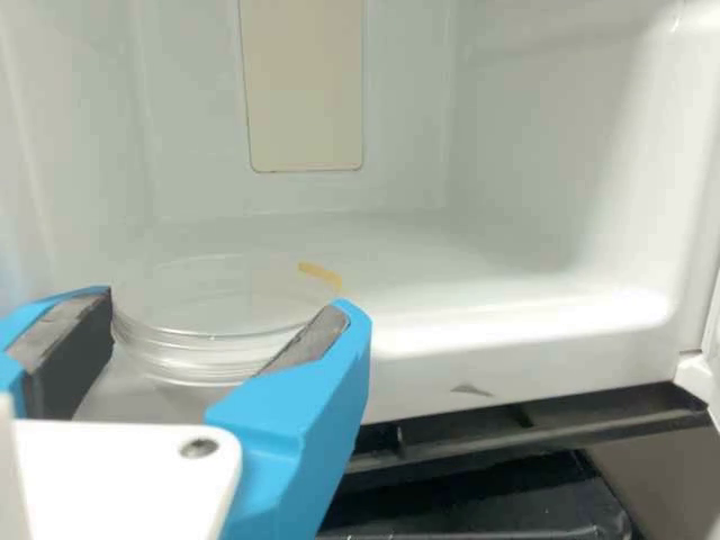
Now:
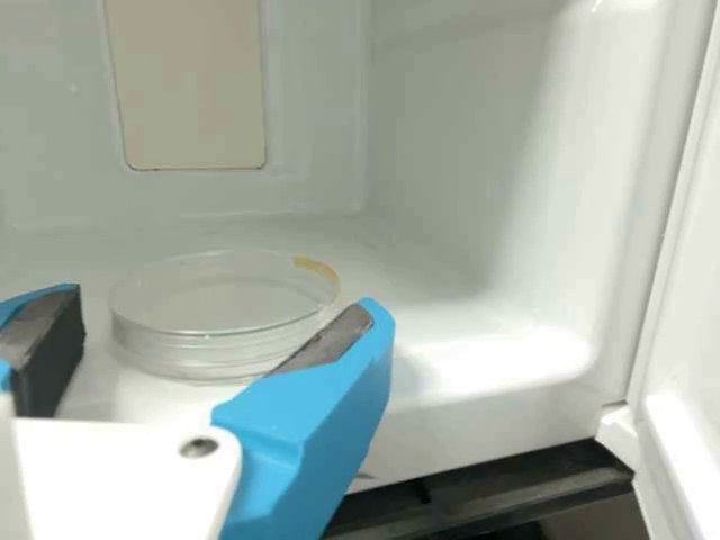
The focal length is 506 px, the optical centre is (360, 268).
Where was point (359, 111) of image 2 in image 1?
[444, 118]
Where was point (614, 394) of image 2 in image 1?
[690, 344]
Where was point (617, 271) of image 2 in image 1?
[692, 238]
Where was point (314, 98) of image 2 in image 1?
[405, 107]
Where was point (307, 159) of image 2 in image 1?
[397, 160]
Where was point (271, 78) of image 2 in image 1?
[369, 90]
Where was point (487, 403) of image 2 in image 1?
[583, 344]
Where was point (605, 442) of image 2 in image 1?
[681, 383]
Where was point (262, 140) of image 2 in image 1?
[360, 144]
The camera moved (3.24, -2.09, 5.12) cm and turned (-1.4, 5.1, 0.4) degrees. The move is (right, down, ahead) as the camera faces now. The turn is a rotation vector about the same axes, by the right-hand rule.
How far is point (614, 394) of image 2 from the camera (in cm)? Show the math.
Match in image 1: (690, 344)
Lens distortion: small
Corrected for the turn = (690, 344) rotated by (1.4, -5.1, -0.4) degrees = (629, 326)
Disparity in y = 326 - 394 = -68 px
Pixels from centre = 326 - 268 = 58 px
Depth = (focal length * move down - pixels from centre * move ahead) / disparity = (506 * (-2.09) - 58 * 5.12) / (-68) = (-1057.54 - 296.96) / (-68) = -1354.5 / (-68) = 19.9 cm
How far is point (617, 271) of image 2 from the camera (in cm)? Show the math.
Match in image 1: (692, 238)
Lens distortion: small
Corrected for the turn = (692, 238) rotated by (1.4, -5.1, -0.4) degrees = (631, 225)
Disparity in y = 225 - 271 = -46 px
Pixels from centre = 225 - 268 = -43 px
Depth = (focal length * move down - pixels from centre * move ahead) / disparity = (506 * (-2.09) - (-43) * 5.12) / (-46) = (-1057.54 - (-220.16)) / (-46) = -837.38 / (-46) = 18.2 cm
